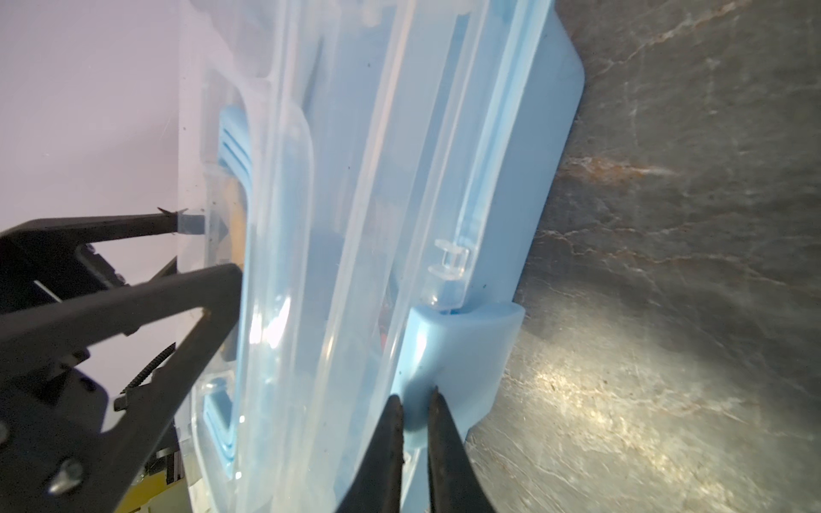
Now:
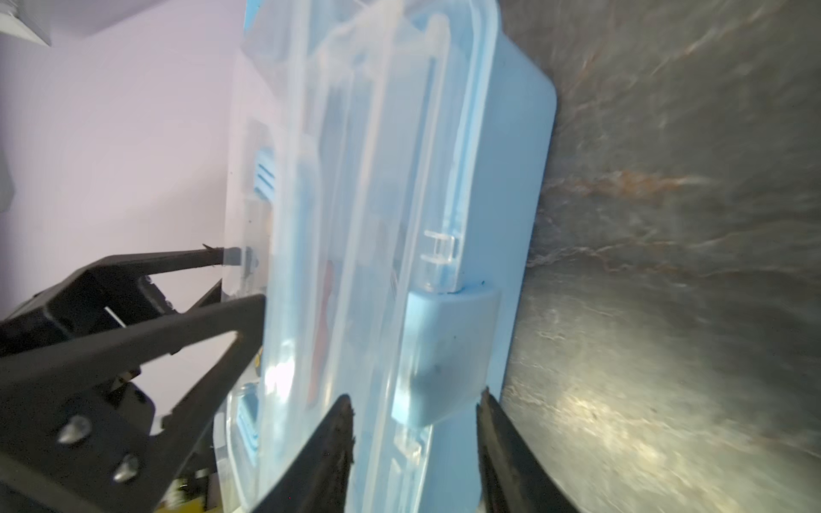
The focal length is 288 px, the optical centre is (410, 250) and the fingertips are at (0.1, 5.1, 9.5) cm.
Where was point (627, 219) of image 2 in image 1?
[594, 205]
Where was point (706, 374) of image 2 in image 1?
[652, 350]
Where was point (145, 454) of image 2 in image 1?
[90, 458]
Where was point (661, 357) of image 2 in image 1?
[615, 335]
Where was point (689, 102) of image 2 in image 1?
[660, 92]
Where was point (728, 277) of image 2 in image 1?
[679, 263]
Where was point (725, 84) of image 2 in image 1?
[693, 77]
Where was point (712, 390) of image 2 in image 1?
[656, 365]
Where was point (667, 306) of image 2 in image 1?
[624, 289]
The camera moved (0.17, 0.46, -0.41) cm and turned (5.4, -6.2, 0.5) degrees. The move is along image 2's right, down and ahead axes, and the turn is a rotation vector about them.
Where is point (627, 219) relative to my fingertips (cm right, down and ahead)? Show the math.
Same point in image 1: (594, 205)
Lens distortion: small
With the camera's turn undone = (594, 205) rotated by (-5.4, 6.2, -0.5) degrees = (639, 228)
Shift in x = 639 - 627 = 12 px
Pixels from centre = 639 - 410 = 229 px
Depth = (focal length * move right - pixels from centre * move ahead) / shift = (288 * 0.17 - 229 * (-0.41)) / 12 = (48.96 - (-93.89)) / 12 = 142.85 / 12 = 11.9 cm
Right of the camera = (x - centre x) * depth / focal length = (627 - 410) * 11.9 / 288 = 9.0 cm
Down from the camera = (y - centre y) * depth / focal length = (219 - 250) * 11.9 / 288 = -1.3 cm
Offset = (right, down, depth) - fingertips = (9.0, -1.3, 11.9) - (0.1, 5.1, 9.5) = (8.9, -6.4, 2.4) cm
Between the fingers? no
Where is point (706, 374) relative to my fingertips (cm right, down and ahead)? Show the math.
Same point in image 1: (652, 350)
Lens distortion: small
With the camera's turn undone = (652, 350) rotated by (-5.4, 6.2, -0.5) degrees = (724, 392)
Shift in x = 724 - 706 = 18 px
Pixels from centre = 724 - 410 = 314 px
Depth = (focal length * move right - pixels from centre * move ahead) / shift = (288 * 0.17 - 314 * (-0.41)) / 18 = (48.96 - (-128.74)) / 18 = 177.7 / 18 = 9.9 cm
Right of the camera ~ 10.2 cm
Down from the camera ~ 4.0 cm
Offset = (right, down, depth) - fingertips = (10.2, 4.0, 9.9) - (0.1, 5.1, 9.5) = (10.1, -1.1, 0.4) cm
Between the fingers? no
